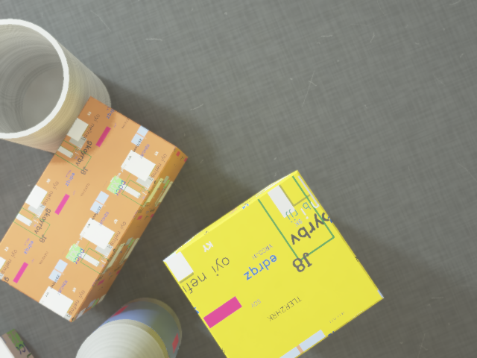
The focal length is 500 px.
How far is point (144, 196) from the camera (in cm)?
32.6
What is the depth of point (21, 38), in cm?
33.0
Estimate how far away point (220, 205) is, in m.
0.401
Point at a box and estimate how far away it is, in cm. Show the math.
Pixel: (88, 210)
Endpoints: (34, 299), (139, 125)
Span in the image = √((139 - 34)² + (299 - 125)²) = 203 px
True span ≈ 13.0 cm
Depth = focal length × true span / span in the image = 500 × 13.0 / 203 = 32.0 cm
